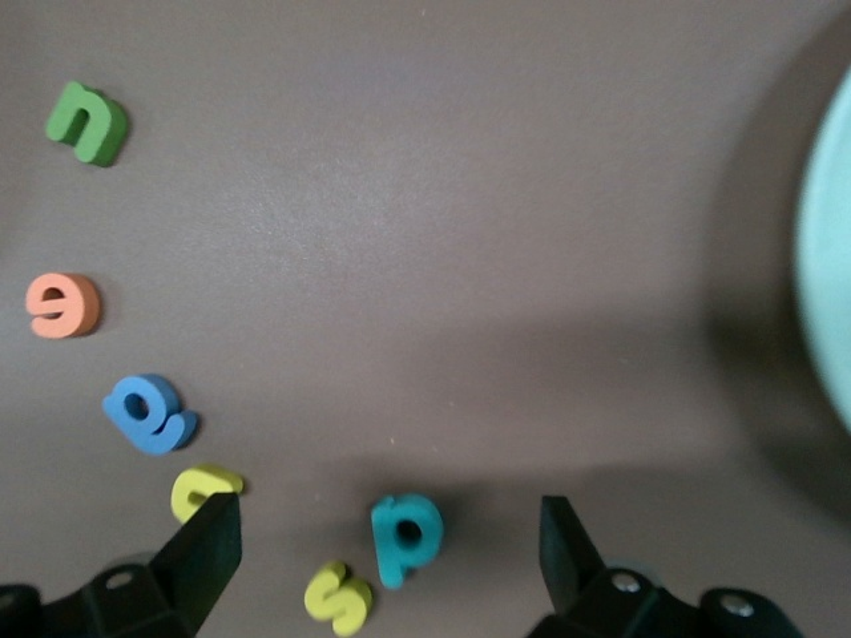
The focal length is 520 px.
From the wrist camera view, how far is the orange letter located at x=63, y=302 from the fingertips, in m? 0.152
